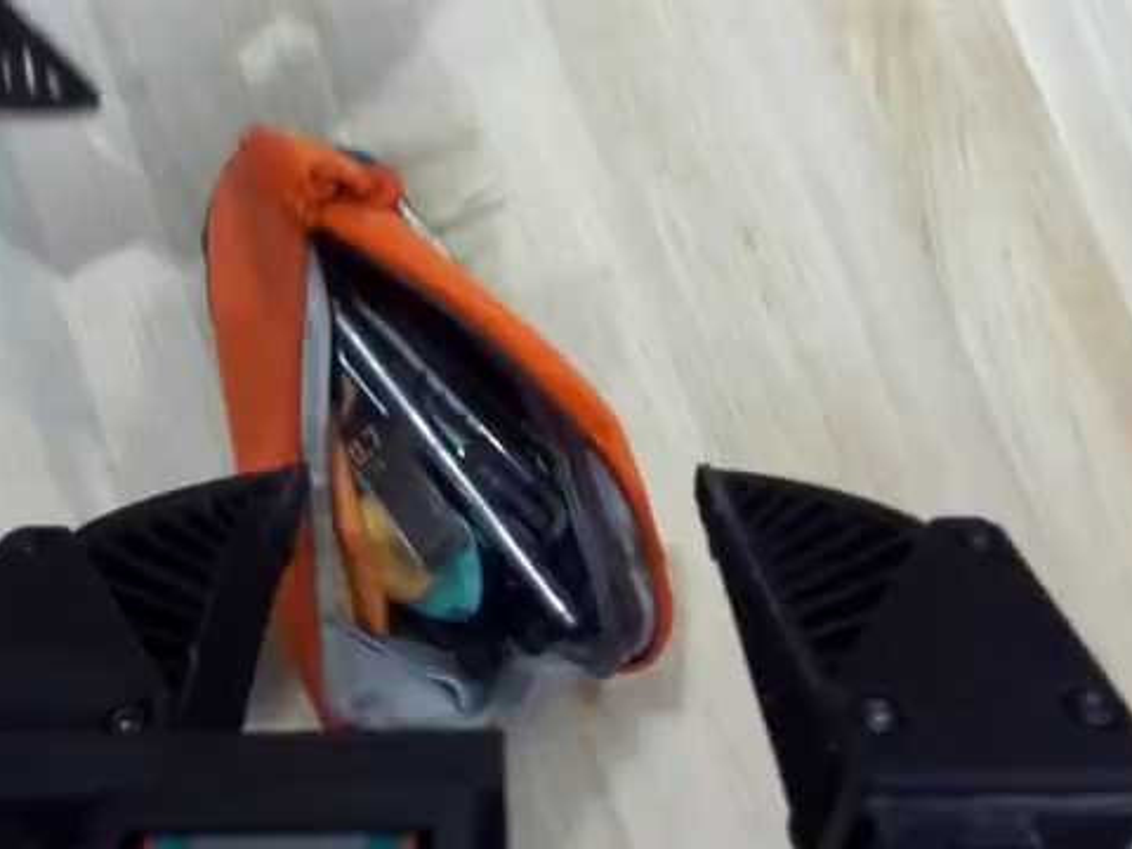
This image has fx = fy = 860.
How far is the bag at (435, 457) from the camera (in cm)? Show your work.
True size ≈ 20.5 cm
Edges: (356, 157), (502, 706)
Size in pixels = sqrt((502 - 356)^2 + (706 - 157)^2) = 568 px
Depth = focal length * true size / size in pixels = 860 * 20.5 / 568 = 31.0 cm
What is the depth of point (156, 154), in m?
0.348
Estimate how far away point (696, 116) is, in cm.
39.1
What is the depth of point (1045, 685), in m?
0.112
